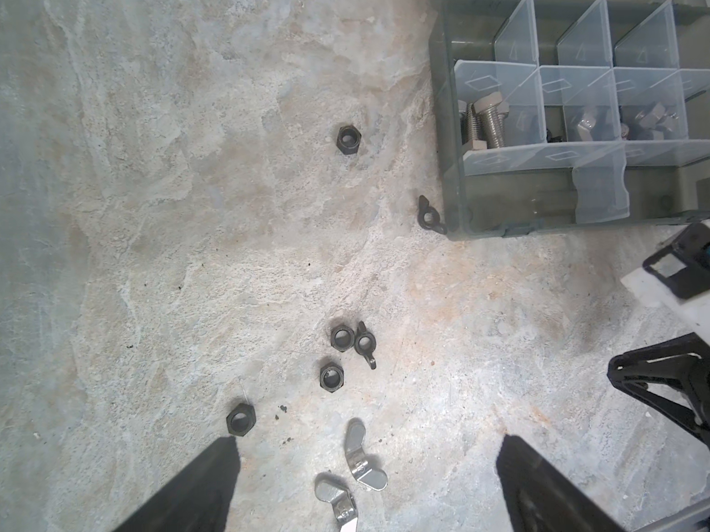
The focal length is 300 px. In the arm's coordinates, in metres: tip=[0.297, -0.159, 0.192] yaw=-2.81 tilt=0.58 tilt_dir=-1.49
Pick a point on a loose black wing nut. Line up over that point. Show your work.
Loose black wing nut: at (366, 346)
Spot straight below the gripper: (333, 355)
Error right in the image: about 0.029 m
Error up in the image: about 0.007 m
Image right, in the arm's axes = (cos(yaw), sin(yaw)) = (cos(-2.81), sin(-2.81)) = (-0.946, -0.326)
Image up, in the arm's axes = (-sin(yaw), cos(yaw)) = (0.326, -0.946)
Move = error right * image right + error up * image up = 0.029 * (-0.946, -0.326) + 0.007 * (0.326, -0.946) = (-0.025, -0.016) m
Target = tip + move = (0.297, -0.159) + (-0.025, -0.016) = (0.272, -0.175) m
Distance to move = sqrt((-0.025)^2 + (-0.016)^2) = 0.030 m
Lined up already (within 0.02 m)? 0.030 >= 0.02, so no
